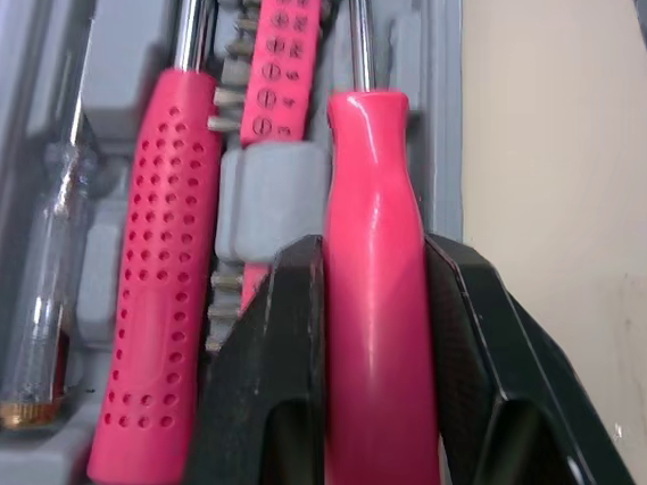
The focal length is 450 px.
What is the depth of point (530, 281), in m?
0.128
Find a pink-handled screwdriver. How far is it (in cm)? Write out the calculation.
Position in the image: (155, 286)
Endpoints: (129, 213), (212, 226)
Size in the image = sqrt((212 - 129)^2 + (226 - 213)^2) = 84 px
Physical size: about 1.9 cm
Depth = focal length * physical size / size in the image = 450 * 1.9 / 84 = 10.2 cm
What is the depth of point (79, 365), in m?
0.107
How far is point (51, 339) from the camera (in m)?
0.104
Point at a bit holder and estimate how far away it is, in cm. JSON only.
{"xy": [276, 72], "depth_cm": 11.0}
